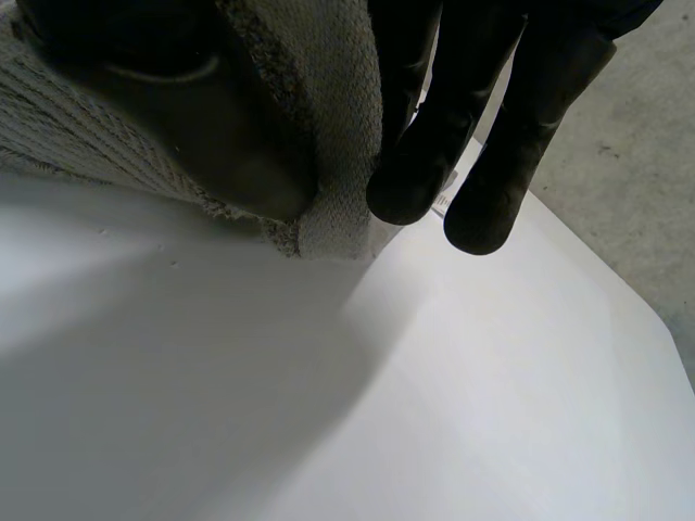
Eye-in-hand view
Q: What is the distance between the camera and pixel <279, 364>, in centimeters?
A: 15 cm
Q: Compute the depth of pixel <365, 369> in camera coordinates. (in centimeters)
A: 17 cm
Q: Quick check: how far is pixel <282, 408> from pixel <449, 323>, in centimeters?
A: 12 cm
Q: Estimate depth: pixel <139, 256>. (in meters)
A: 0.14 m
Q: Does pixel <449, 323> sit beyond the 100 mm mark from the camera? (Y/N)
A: Y
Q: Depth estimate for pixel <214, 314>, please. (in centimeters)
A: 14 cm
